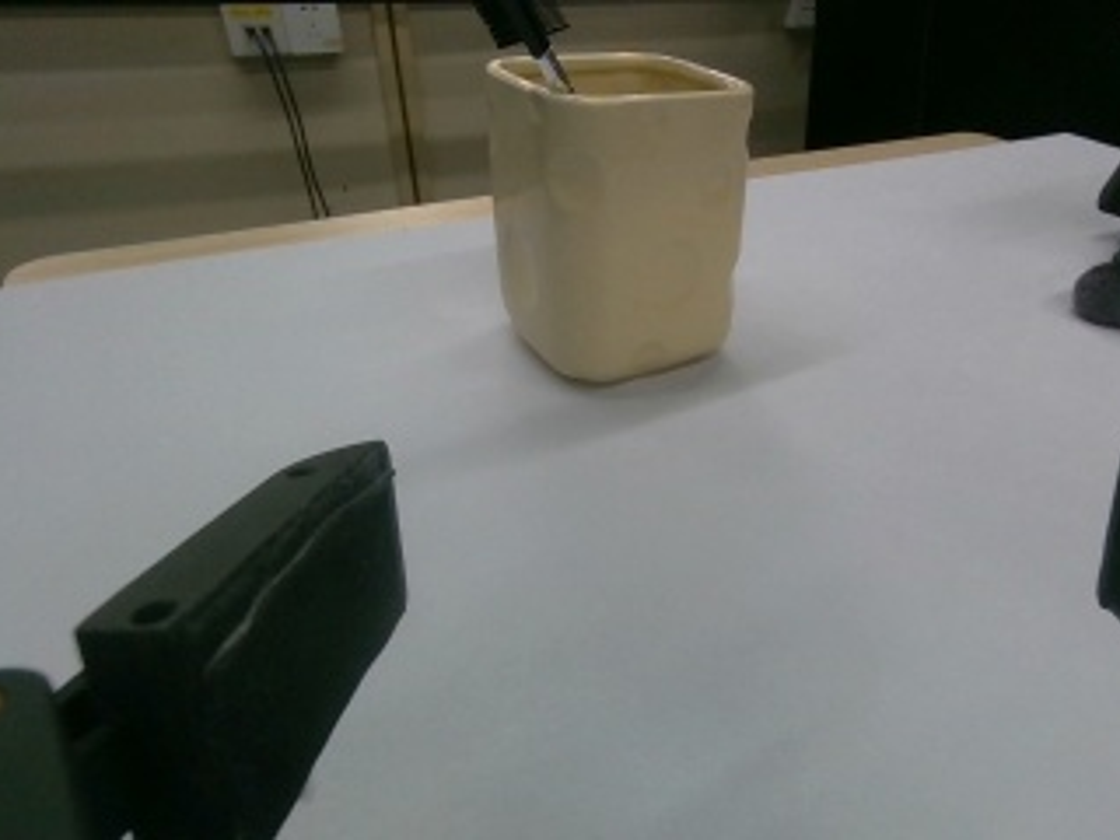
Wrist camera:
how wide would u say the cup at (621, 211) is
Probably around 9.4 centimetres.
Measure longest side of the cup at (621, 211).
I'd guess 13.5 centimetres.
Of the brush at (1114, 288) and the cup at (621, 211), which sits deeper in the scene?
The brush lies farther out.
